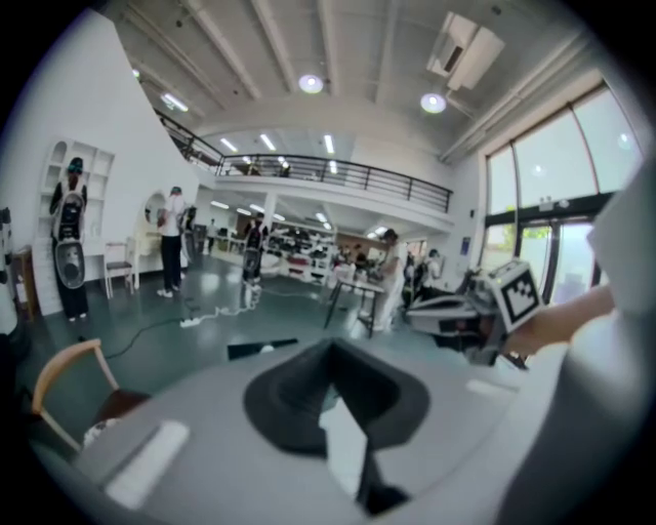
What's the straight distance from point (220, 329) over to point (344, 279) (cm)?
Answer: roughly 164.8 cm
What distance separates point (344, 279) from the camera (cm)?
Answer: Approximately 212.6 cm.
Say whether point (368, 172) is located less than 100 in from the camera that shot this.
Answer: no
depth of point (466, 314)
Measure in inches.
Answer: I'd say 6.4 in.
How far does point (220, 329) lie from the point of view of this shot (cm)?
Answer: I'd say 141.7 cm.
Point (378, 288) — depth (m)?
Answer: It's 2.007 m away.
